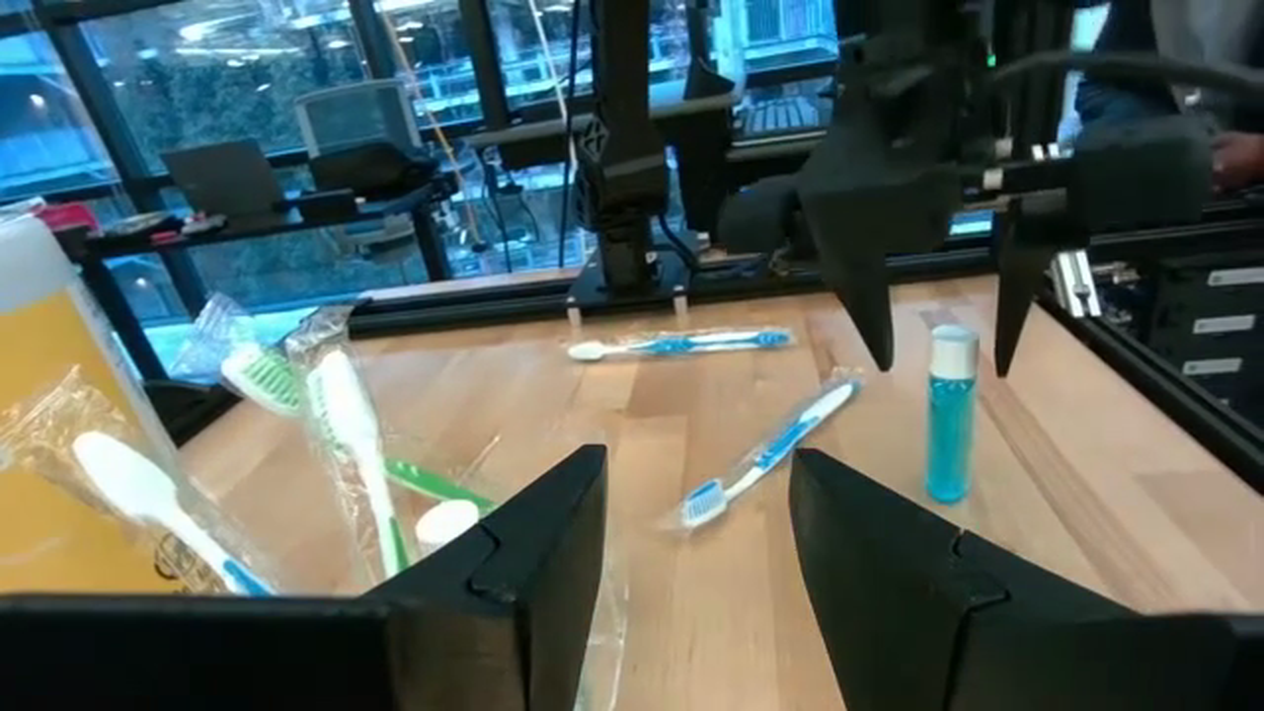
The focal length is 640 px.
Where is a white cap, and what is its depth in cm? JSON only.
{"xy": [954, 354], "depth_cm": 30.2}
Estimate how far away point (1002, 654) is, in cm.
5.4
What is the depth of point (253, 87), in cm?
323.3
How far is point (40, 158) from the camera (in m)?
3.308
